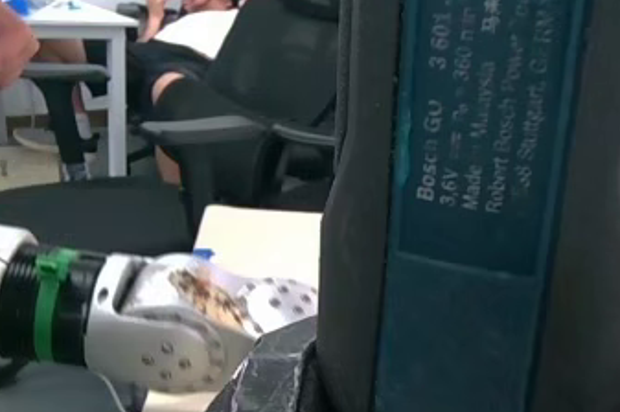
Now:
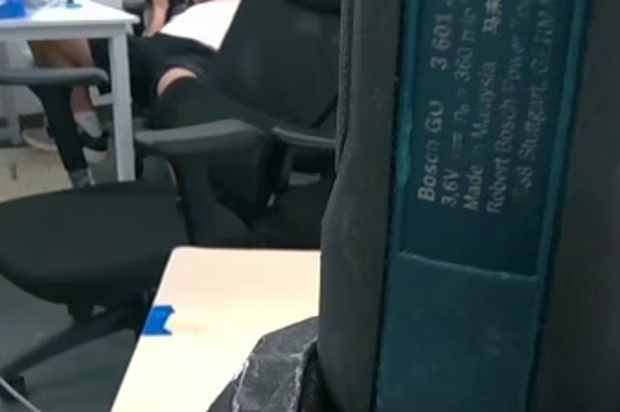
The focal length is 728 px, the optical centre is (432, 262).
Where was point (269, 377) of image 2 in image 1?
on the gripper
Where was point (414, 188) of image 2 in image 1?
on the gripper
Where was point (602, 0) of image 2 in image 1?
on the gripper
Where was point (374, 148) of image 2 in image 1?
on the gripper
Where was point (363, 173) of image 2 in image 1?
on the gripper
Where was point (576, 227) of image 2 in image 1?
on the gripper
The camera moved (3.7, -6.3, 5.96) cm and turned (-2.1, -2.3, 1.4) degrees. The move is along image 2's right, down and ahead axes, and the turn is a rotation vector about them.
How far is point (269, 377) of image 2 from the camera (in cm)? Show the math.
Same point in image 1: it moves with the camera, so can't triangulate
Depth ≈ 7.3 cm
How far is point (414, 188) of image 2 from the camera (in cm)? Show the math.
Same point in image 1: it moves with the camera, so can't triangulate
Depth ≈ 6.2 cm
